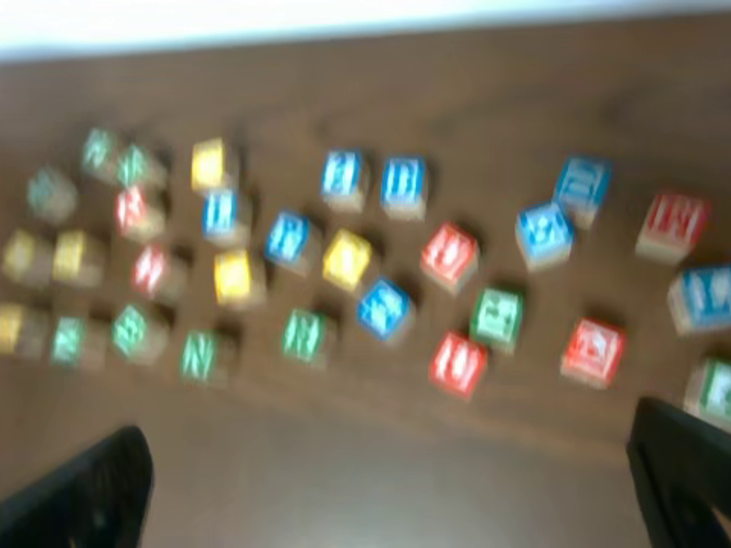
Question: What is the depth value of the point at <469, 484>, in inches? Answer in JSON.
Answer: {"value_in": 13.2}

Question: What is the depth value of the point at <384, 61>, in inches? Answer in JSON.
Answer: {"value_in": 17.8}

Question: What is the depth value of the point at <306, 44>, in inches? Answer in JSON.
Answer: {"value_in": 19.0}

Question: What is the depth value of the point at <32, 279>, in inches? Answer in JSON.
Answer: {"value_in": 19.7}

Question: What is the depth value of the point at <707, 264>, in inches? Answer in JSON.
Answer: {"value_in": 12.9}

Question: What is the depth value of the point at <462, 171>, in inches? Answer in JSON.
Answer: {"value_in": 15.7}

